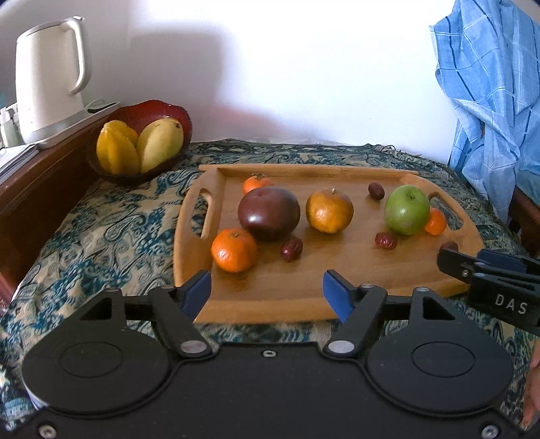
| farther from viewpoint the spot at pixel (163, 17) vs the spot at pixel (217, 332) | the spot at pixel (163, 17) |
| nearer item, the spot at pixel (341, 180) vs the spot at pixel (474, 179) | the spot at pixel (341, 180) |
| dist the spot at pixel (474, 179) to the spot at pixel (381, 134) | 12 inches |
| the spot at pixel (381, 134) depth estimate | 26 inches |
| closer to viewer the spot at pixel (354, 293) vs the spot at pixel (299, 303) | the spot at pixel (354, 293) |
